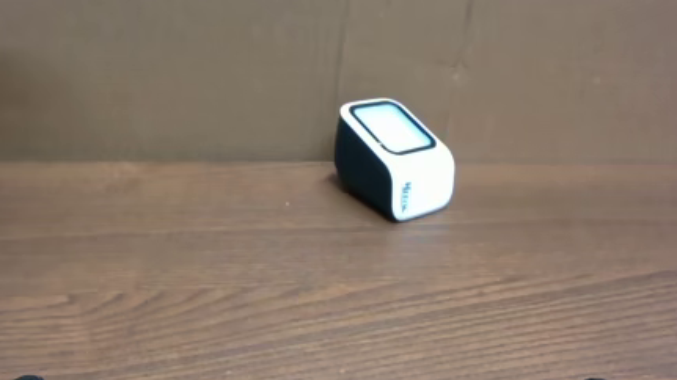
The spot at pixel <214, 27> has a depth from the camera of 56.2cm.
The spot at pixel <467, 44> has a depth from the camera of 62.8cm.
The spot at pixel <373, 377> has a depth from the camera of 32.7cm.
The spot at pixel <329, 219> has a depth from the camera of 51.3cm.
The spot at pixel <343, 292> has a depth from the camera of 40.6cm.
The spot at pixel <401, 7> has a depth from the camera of 59.3cm.
